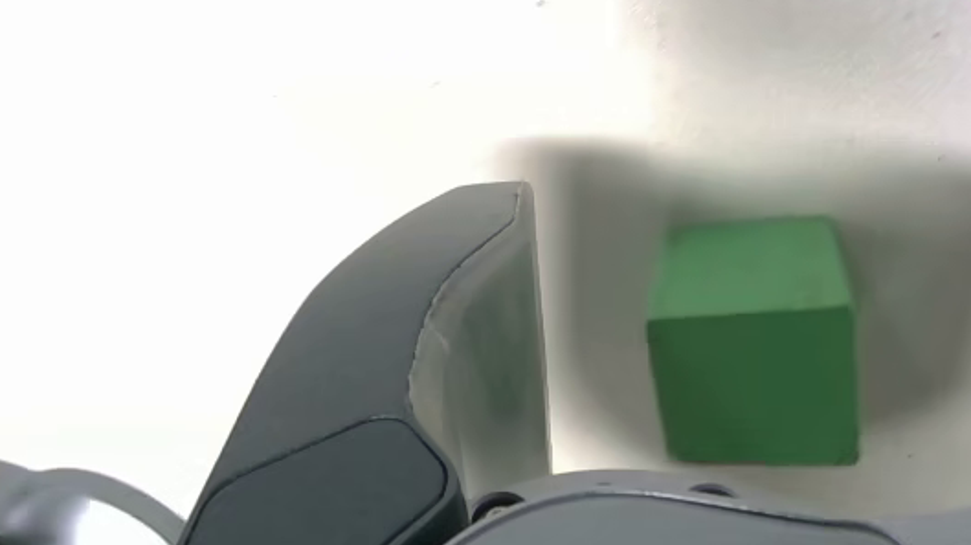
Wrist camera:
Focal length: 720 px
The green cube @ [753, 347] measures 3.9 centimetres across.
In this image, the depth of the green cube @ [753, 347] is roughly 14.3 centimetres.
